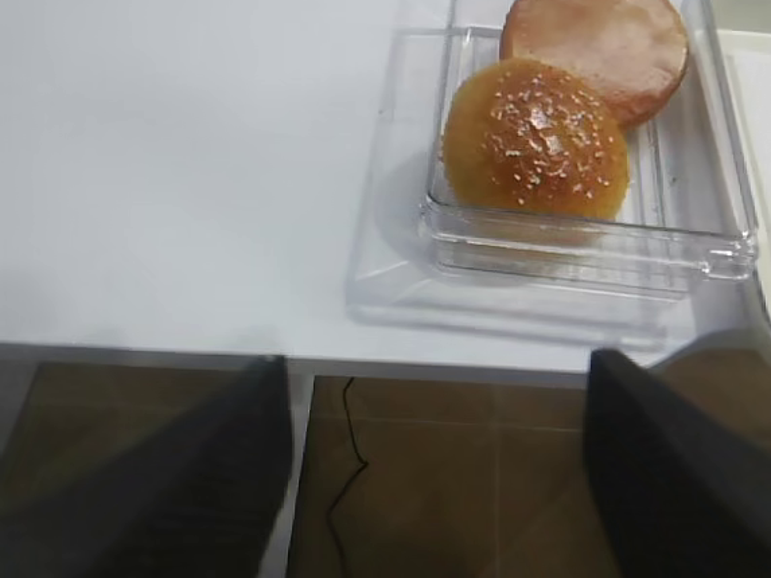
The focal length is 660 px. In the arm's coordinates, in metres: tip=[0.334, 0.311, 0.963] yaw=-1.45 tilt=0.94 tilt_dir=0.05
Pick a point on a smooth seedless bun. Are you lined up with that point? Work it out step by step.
Smooth seedless bun: at (600, 42)
Going straight down, the gripper lands at: (397, 557)
Offset right in the image ≈ 0.099 m
Offset up in the image ≈ 0.241 m
Image right, in the arm's axes = (cos(yaw), sin(yaw)) = (cos(-1.45), sin(-1.45)) = (0.121, -0.993)
Image up, in the arm's axes = (-sin(yaw), cos(yaw)) = (0.993, 0.121)
Move = offset right × image right + offset up × image up = 0.099 × (0.121, -0.993) + 0.241 × (0.993, 0.121) = (0.251, -0.069) m
Target = tip + move = (0.334, 0.311) + (0.251, -0.069) = (0.585, 0.242) m
Distance to move = √(0.251² + (-0.069)²) = 0.260 m
Lined up (within 0.02 m)? 0.260 ≥ 0.02, so no
